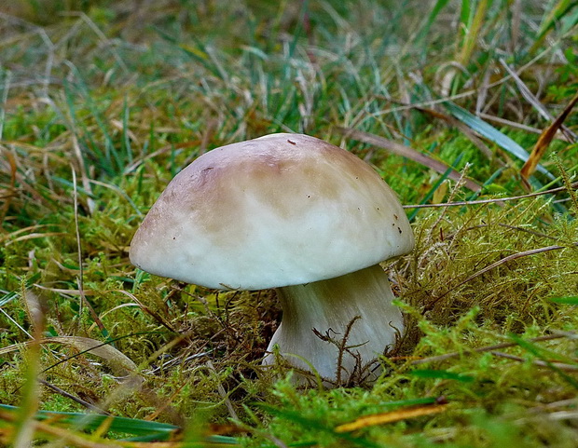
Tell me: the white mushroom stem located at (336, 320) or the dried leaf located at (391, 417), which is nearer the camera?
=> the dried leaf
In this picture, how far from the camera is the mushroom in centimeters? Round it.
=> about 28 centimeters
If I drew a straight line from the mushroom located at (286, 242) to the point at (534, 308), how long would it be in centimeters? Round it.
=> about 12 centimeters
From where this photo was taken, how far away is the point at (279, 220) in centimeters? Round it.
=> about 28 centimeters
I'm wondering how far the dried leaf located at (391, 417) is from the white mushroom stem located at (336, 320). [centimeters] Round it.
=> about 9 centimeters
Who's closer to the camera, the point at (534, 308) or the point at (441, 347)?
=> the point at (441, 347)
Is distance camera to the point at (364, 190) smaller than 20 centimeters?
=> nope
